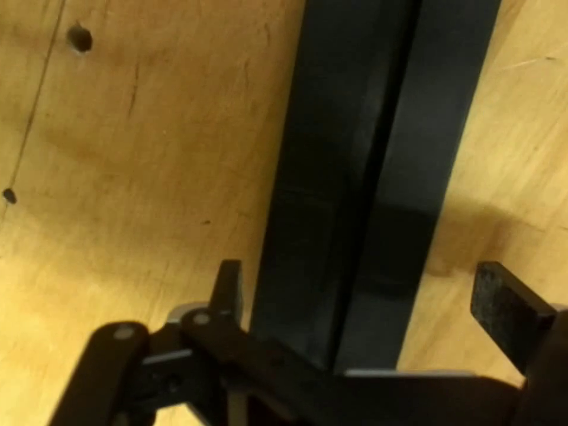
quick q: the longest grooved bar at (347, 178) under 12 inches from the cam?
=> Yep.
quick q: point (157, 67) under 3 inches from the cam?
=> Nope.
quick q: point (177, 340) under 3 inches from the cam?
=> Nope.
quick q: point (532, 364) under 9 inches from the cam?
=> Yep.
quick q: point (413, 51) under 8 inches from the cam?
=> Yep.
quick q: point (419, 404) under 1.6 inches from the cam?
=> Nope.
